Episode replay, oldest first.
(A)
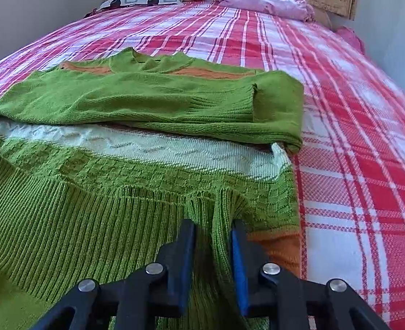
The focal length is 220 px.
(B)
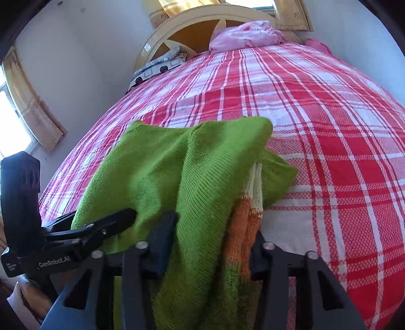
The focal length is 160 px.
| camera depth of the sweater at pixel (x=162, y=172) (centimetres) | 13.9 |
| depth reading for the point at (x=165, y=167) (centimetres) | 14.3 |
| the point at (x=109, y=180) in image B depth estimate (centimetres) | 14.8 |
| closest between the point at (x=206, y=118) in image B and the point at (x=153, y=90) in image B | point at (x=206, y=118) in image B |
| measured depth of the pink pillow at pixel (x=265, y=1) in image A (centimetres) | 98.5 |
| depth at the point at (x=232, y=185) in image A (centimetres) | 14.7 |
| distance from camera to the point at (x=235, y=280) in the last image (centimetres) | 6.4 |
